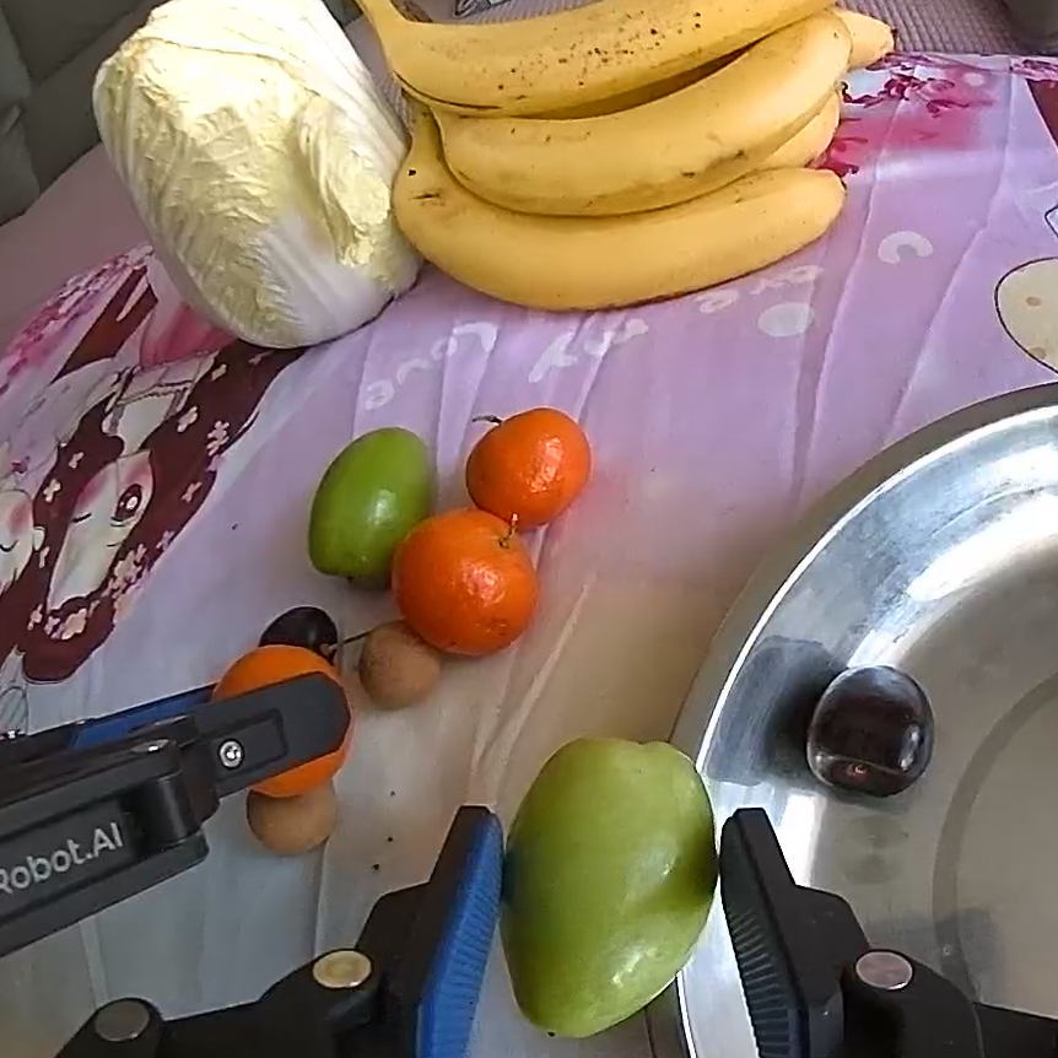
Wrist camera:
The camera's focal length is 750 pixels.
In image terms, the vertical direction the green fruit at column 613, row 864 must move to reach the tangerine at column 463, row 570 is up.
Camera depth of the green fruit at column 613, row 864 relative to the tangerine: closer.
